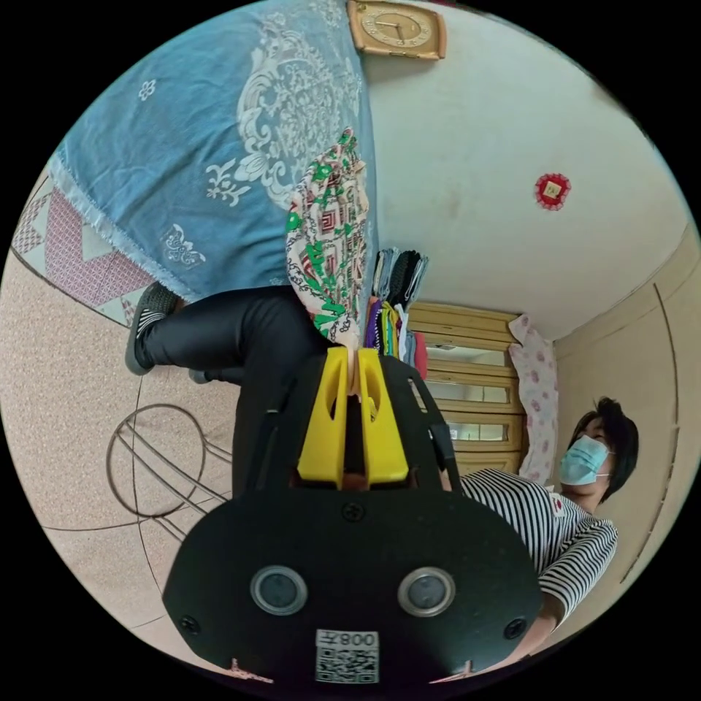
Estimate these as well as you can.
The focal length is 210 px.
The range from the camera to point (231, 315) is 289mm.
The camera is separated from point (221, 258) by 265mm.
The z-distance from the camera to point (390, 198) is 1094mm.
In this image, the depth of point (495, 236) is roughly 1165mm.
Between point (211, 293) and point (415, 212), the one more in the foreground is point (211, 293).
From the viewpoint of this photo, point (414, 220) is 1237mm away.
